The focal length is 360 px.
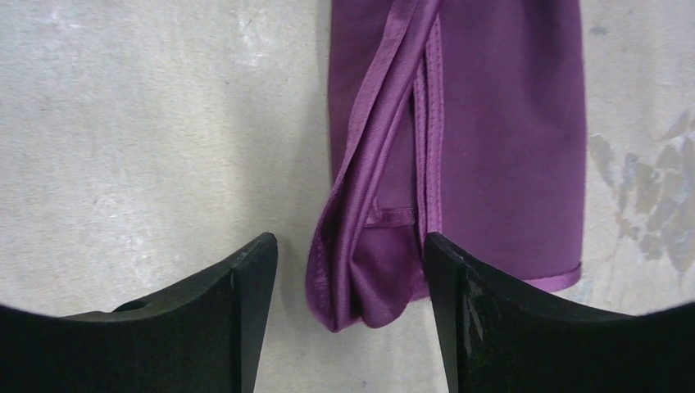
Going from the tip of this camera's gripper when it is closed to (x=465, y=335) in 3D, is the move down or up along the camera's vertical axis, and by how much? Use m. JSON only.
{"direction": "down", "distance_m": 0.021}

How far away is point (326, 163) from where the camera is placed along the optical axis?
15.5 centimetres

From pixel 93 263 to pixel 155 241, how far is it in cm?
2.4

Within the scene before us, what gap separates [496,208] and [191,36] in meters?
0.15

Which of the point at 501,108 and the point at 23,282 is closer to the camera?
the point at 23,282

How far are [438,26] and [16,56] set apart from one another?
6.23 inches

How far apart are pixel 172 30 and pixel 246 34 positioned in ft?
0.09

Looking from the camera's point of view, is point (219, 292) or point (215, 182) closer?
point (219, 292)

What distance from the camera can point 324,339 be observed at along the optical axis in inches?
6.58

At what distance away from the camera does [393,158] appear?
0.518 ft

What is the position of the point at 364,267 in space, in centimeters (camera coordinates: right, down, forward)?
(0.4, 2.7, 15.0)

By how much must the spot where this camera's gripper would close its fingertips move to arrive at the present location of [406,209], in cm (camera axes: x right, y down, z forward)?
(2.5, -1.2, 1.3)

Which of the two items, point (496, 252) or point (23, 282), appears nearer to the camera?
point (23, 282)

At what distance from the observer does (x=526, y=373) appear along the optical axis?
2.50 inches

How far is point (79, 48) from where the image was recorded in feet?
0.42

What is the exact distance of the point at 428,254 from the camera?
146 mm

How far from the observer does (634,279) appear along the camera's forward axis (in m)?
0.21

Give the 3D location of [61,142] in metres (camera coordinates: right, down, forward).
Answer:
(-0.108, -0.022, 0.130)

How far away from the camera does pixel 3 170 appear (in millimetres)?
127

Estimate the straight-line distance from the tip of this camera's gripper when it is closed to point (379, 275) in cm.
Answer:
2.2

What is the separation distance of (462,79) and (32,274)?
0.19m

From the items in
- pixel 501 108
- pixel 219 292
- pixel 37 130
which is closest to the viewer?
pixel 219 292

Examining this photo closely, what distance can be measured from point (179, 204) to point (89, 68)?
58mm

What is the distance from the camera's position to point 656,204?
0.675 ft

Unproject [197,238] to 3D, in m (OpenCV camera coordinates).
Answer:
(-0.065, 0.015, 0.147)

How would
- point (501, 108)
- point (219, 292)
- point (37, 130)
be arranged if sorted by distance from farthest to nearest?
point (501, 108) > point (37, 130) > point (219, 292)

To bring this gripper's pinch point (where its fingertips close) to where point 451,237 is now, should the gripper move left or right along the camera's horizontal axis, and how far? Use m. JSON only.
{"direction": "right", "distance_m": 0.049}
